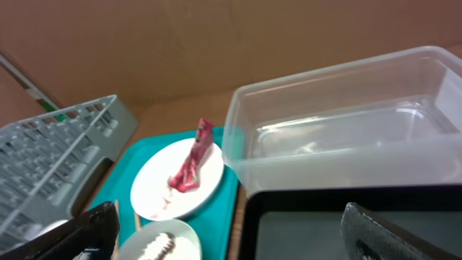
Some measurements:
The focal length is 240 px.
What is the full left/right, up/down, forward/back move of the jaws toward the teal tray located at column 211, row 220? 2.9 centimeters left, then 21.0 centimeters down, then 20.1 centimeters forward.
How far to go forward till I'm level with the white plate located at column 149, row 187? 29.2 centimeters.
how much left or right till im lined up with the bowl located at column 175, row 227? 7.7 centimeters left.
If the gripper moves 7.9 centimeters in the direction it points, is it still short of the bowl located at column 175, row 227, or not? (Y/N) Y.
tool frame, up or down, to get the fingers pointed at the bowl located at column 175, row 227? Down.
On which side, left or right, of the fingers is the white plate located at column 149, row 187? Left.
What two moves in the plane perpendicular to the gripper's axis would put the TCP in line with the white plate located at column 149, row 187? 15.5 centimeters left, then 22.0 centimeters down.
